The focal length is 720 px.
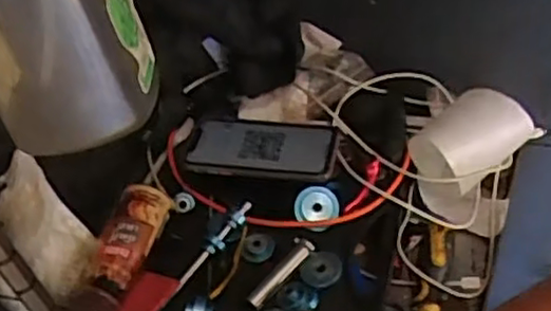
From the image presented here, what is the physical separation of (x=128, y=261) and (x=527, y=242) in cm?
52.4

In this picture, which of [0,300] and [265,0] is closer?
[0,300]

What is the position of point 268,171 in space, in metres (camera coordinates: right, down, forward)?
(-0.007, 0.016, 0.691)

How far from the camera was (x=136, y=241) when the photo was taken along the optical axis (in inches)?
25.27

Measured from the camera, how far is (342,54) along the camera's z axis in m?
0.782

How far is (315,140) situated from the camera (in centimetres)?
71.2

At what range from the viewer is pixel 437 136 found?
689mm

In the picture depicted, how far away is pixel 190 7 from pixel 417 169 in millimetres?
275

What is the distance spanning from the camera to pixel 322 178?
0.686m

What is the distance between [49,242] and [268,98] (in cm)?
27.3

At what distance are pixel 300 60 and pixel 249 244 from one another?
0.219 m

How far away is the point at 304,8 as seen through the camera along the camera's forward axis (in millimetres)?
773

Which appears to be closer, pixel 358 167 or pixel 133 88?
pixel 133 88

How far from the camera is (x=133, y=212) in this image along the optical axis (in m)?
0.663

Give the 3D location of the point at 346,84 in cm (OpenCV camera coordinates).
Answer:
(7.7, -7.7, 77.3)

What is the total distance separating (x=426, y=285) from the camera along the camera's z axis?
2.194 ft

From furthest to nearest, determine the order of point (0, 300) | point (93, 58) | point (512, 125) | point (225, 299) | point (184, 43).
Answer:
1. point (184, 43)
2. point (512, 125)
3. point (225, 299)
4. point (0, 300)
5. point (93, 58)

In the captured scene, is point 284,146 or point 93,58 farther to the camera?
point 284,146

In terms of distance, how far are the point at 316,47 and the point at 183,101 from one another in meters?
0.160

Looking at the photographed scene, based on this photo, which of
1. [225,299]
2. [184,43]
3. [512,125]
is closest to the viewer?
[225,299]

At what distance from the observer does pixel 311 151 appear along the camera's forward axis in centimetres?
70.1

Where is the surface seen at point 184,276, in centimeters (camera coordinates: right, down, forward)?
(-8.2, 10.9, 64.4)

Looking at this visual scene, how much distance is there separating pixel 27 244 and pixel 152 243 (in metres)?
0.109
